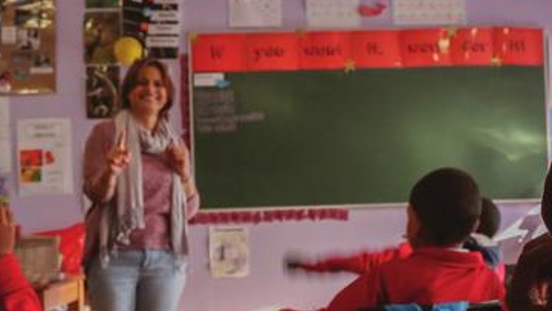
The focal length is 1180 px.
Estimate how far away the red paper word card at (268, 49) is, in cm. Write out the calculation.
Endpoints: (245, 52), (298, 52)
True size ≈ 28.9 cm
Apparent size = 298 - 245 = 53 px
Depth = focal length × true size / apparent size = 1180 × 28.9 / 53 = 643.4 cm
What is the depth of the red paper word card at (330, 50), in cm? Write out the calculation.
Endpoints: (300, 50), (352, 50)
True size ≈ 28.1 cm
Apparent size = 352 - 300 = 52 px
Depth = focal length × true size / apparent size = 1180 × 28.1 / 52 = 637.7 cm
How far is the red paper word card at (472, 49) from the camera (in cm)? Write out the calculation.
Endpoints: (450, 47), (495, 47)
True size ≈ 24.5 cm
Apparent size = 495 - 450 = 45 px
Depth = focal length × true size / apparent size = 1180 × 24.5 / 45 = 642.4 cm
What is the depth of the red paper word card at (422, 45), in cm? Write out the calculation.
Endpoints: (399, 43), (451, 43)
True size ≈ 27.9 cm
Apparent size = 451 - 399 = 52 px
Depth = focal length × true size / apparent size = 1180 × 27.9 / 52 = 633.1 cm
